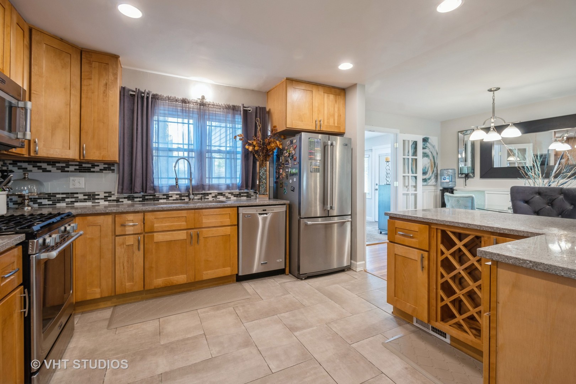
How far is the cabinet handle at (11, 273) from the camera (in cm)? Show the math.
Endpoints: (2, 278), (19, 269)
Actual span ≈ 8.9 cm
Apparent span = √((19 − 2)² + (278 − 269)²) = 19 px
Focal length ≈ 240 px
Depth = focal length × actual span / apparent span = 240 × 8.9 / 19 = 112.4 cm
